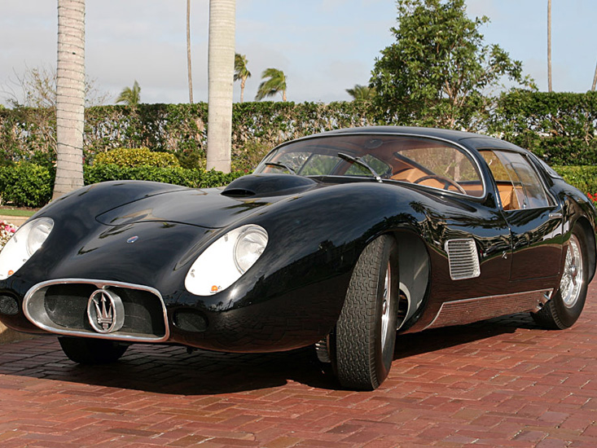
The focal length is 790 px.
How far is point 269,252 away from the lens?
11.9ft

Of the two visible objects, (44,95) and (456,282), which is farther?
(44,95)

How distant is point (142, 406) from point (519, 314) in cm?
423

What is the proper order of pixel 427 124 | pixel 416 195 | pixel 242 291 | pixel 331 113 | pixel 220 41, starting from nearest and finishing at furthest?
pixel 242 291
pixel 416 195
pixel 220 41
pixel 427 124
pixel 331 113

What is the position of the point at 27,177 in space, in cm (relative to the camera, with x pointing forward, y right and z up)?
(1788, -612, 106)

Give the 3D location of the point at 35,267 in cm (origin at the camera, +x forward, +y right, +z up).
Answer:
(408, -135, -22)

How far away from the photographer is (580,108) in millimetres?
24160

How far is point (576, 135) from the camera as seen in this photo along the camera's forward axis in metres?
24.0

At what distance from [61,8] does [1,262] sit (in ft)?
29.6

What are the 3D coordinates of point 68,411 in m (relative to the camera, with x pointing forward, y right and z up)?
(3.76, -1.09, -0.89)

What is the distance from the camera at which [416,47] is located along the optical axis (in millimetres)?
19992

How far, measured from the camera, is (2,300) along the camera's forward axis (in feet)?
13.4

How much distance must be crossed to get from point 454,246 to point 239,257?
1.41m

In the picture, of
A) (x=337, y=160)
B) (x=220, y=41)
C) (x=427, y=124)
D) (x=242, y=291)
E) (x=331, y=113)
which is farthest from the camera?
(x=331, y=113)

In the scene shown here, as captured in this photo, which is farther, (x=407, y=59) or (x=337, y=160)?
(x=407, y=59)

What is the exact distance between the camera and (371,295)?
3843 mm

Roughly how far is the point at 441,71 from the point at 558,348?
15.3 m

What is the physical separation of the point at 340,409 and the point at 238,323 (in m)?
0.69

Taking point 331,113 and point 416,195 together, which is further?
point 331,113

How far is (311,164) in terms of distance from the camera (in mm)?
5286

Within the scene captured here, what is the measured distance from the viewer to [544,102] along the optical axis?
947 inches

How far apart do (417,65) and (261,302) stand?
17.1m

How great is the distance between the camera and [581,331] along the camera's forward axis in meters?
6.19
